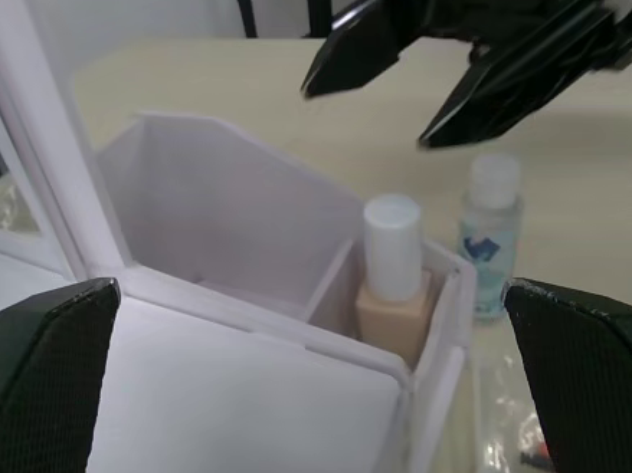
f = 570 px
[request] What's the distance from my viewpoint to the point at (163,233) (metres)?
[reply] About 0.327 metres from the camera.
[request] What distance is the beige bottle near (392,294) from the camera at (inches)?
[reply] Looks like 10.2 inches.
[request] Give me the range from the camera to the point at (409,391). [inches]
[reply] That's 7.3 inches.
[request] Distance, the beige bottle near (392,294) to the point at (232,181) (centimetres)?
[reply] Looks like 11.0 centimetres.
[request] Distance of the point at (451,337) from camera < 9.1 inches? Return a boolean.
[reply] false
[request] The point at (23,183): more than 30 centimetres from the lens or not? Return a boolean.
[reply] false
